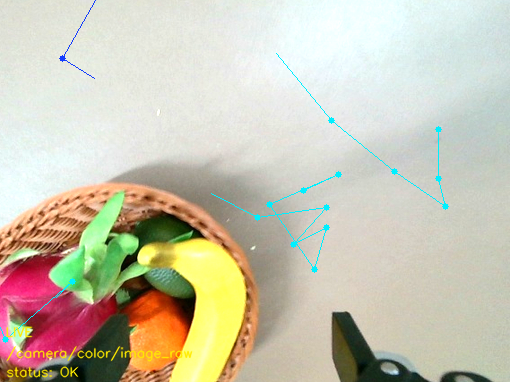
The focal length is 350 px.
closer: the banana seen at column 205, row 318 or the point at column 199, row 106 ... the banana seen at column 205, row 318
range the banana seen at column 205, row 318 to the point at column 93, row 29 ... 29 centimeters
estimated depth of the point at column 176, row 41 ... 33 centimeters
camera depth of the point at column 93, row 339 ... 12 centimeters
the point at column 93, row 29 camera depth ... 33 centimeters
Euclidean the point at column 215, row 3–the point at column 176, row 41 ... 5 centimeters
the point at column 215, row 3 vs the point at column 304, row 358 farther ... the point at column 304, row 358
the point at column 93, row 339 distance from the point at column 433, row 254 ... 36 centimeters
